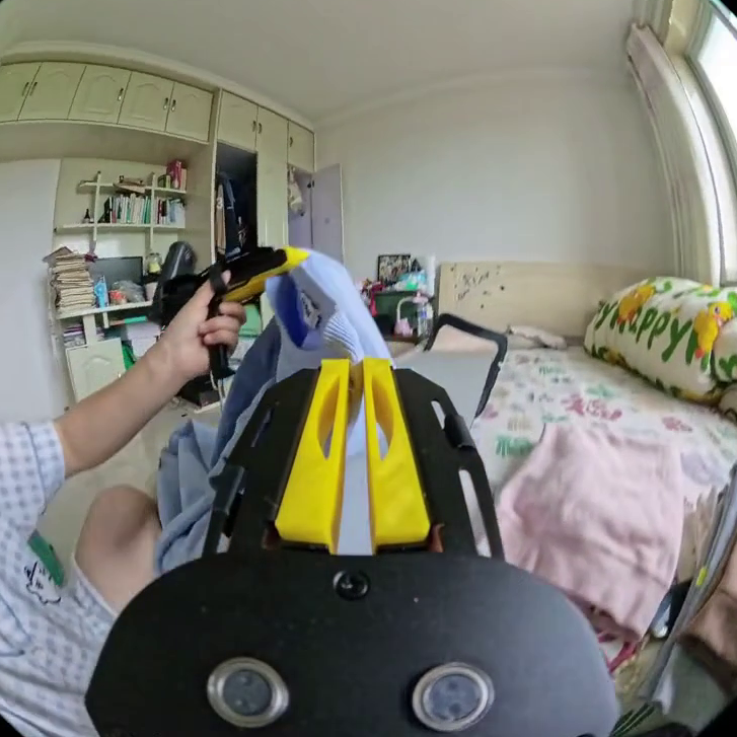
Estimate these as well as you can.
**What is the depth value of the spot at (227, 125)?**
~1.746m

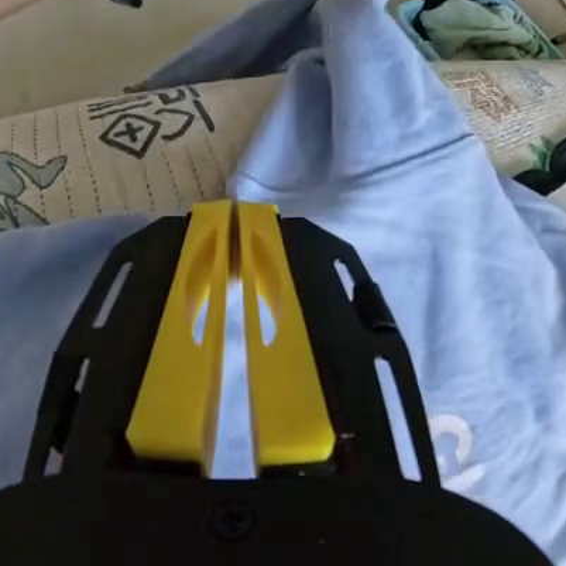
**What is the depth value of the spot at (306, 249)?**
~0.100m

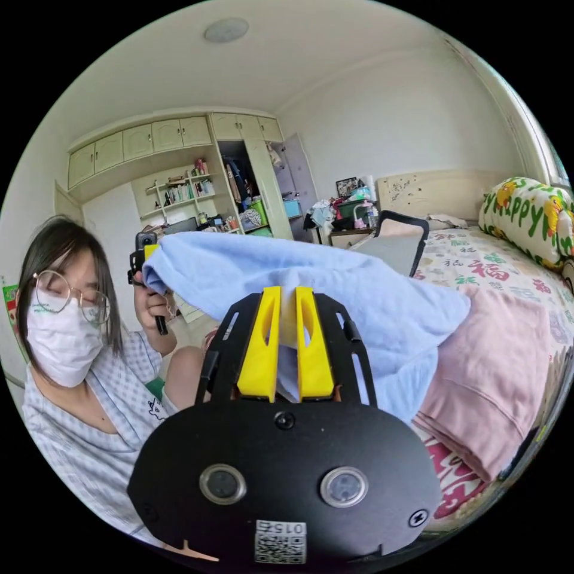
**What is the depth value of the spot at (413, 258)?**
~0.732m

